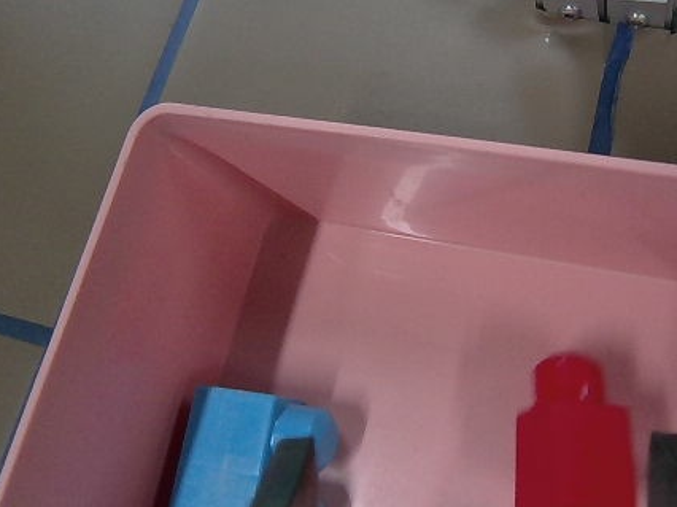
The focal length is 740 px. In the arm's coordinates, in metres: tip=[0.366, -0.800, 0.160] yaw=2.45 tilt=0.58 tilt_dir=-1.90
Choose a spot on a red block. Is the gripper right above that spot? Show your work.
Red block: at (572, 428)
Where the gripper would land: (542, 495)
Offset right in the image ≈ 0.014 m
Offset up in the image ≈ 0.024 m
Image right, in the arm's axes = (cos(yaw), sin(yaw)) = (cos(2.45), sin(2.45)) = (-0.770, 0.638)
Image up, in the arm's axes = (-sin(yaw), cos(yaw)) = (-0.638, -0.770)
Move = offset right · image right + offset up · image up = 0.014 · (-0.770, 0.638) + 0.024 · (-0.638, -0.770) = (-0.026, -0.010) m
New position = tip + move = (0.366, -0.800) + (-0.026, -0.010) = (0.340, -0.810) m
Length of the move = √((-0.026)² + (-0.010)²) = 0.028 m
Lined up (within 0.02 m)? 0.028 ≥ 0.02, so no
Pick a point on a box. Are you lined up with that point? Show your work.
Box: at (385, 277)
Where the gripper would land: (542, 495)
Offset right in the image ≈ -0.065 m
Offset up in the image ≈ 0.096 m
Image right, in the arm's axes = (cos(yaw), sin(yaw)) = (cos(2.45), sin(2.45)) = (-0.770, 0.638)
Image up, in the arm's axes = (-sin(yaw), cos(yaw)) = (-0.638, -0.770)
Move = offset right · image right + offset up · image up = -0.065 · (-0.770, 0.638) + 0.096 · (-0.638, -0.770) = (-0.011, -0.115) m
New position = tip + move = (0.366, -0.800) + (-0.011, -0.115) = (0.355, -0.915) m
Length of the move = √((-0.011)² + (-0.115)²) = 0.116 m
Lined up (within 0.02 m)? 0.116 ≥ 0.02, so no
